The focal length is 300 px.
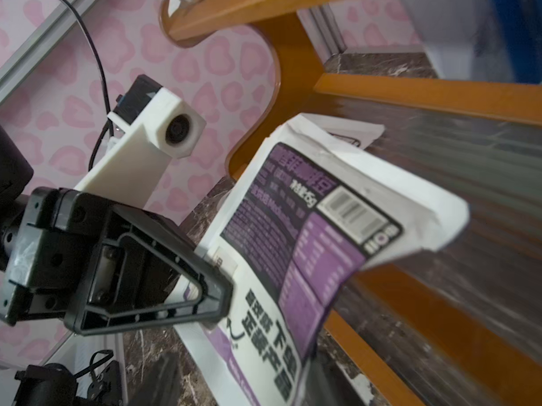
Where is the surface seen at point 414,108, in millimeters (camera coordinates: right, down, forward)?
(104, -65, 231)

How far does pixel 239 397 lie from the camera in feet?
0.439

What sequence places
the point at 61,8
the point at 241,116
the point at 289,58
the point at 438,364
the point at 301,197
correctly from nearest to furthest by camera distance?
1. the point at 301,197
2. the point at 438,364
3. the point at 289,58
4. the point at 61,8
5. the point at 241,116

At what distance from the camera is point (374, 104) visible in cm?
25.8

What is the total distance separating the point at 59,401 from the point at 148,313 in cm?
34.6

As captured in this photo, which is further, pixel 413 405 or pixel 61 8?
pixel 61 8

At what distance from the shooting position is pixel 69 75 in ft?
1.646

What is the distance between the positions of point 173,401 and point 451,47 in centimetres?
30.7

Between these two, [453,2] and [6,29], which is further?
[6,29]

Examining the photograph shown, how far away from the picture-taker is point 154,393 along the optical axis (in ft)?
0.238

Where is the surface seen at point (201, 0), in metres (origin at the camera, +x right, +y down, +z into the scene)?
(-0.044, -0.119, 0.182)

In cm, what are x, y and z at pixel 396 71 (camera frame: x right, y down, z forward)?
(20.9, -20.8, 52.7)

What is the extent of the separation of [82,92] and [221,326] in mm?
562

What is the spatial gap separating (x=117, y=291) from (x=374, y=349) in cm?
25.3

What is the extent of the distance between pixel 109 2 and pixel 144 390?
2.019 feet

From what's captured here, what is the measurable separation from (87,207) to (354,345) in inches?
10.13

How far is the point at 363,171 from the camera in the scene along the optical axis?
114mm

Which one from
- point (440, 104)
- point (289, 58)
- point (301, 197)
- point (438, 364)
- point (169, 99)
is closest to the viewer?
point (301, 197)

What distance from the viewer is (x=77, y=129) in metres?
0.537

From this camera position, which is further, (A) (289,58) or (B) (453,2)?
(A) (289,58)

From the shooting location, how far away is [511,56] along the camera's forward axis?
282mm

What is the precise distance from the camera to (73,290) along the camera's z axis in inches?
5.75

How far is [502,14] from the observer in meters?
0.261
